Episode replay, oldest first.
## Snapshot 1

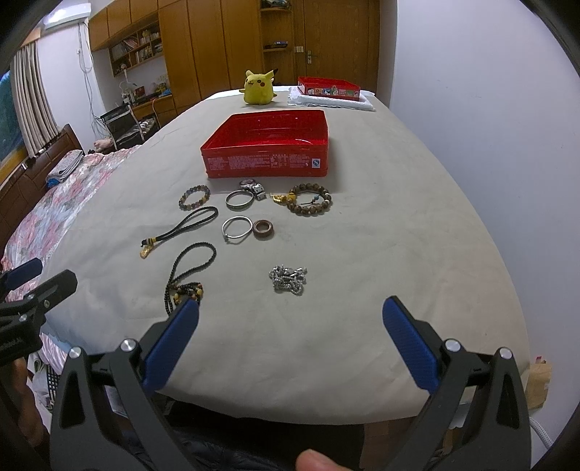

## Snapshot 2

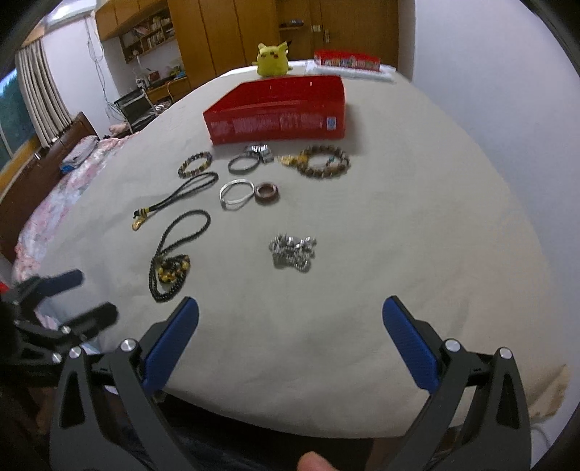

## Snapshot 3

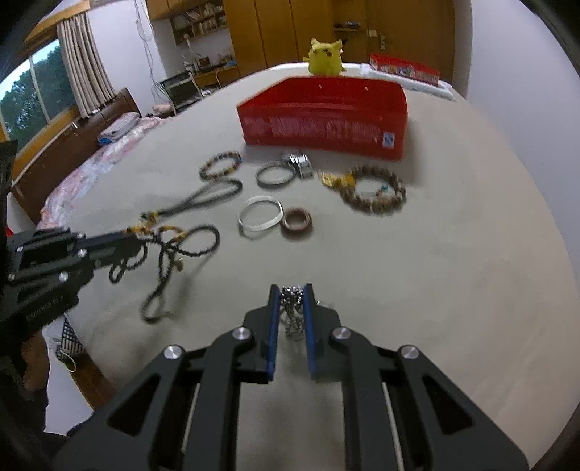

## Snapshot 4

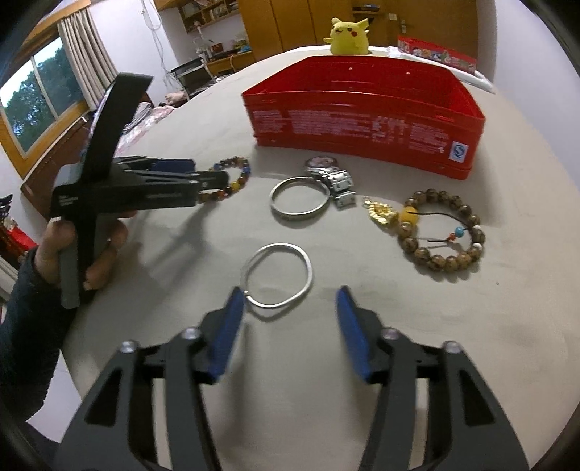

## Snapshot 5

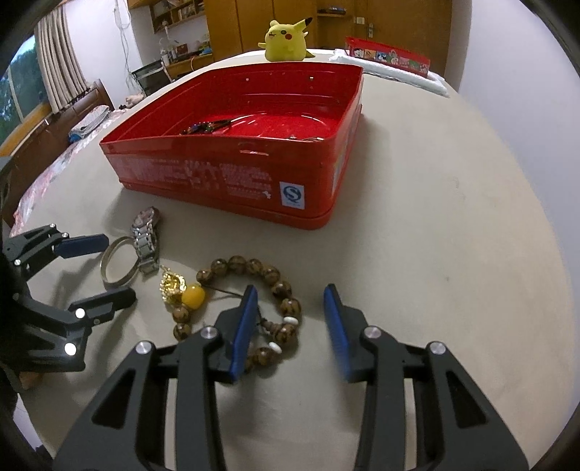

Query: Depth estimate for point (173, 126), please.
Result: Approx. 25.8 centimetres
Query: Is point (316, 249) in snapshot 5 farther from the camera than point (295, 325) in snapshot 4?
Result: Yes
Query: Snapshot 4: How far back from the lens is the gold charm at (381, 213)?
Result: Approx. 15.3 centimetres
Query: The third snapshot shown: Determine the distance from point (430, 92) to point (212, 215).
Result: Approx. 78.0 centimetres
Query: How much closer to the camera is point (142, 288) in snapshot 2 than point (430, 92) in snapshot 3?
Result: 31.6 centimetres
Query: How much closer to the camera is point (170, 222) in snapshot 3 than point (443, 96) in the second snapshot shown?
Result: 86.8 centimetres
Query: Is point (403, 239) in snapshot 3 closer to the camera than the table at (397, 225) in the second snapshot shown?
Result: Yes
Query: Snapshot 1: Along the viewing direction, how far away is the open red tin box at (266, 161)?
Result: Approx. 39.5 centimetres
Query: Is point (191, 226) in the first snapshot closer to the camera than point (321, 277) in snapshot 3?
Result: No
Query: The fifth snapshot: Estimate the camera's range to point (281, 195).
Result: Approx. 13.5 centimetres
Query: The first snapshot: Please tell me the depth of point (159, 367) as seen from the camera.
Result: Approx. 6.4 centimetres
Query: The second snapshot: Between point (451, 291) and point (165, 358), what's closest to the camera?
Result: Point (165, 358)
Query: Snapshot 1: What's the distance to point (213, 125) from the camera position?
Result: Approx. 66.2 centimetres
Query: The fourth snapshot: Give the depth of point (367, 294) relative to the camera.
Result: Approx. 12.7 centimetres
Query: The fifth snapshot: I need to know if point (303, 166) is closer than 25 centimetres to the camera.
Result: Yes
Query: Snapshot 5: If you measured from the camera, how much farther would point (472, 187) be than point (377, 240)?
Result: Approx. 3.2 centimetres
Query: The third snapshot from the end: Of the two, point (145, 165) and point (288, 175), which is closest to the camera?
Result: Point (288, 175)
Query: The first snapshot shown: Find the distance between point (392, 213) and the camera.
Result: Approx. 34.0 centimetres
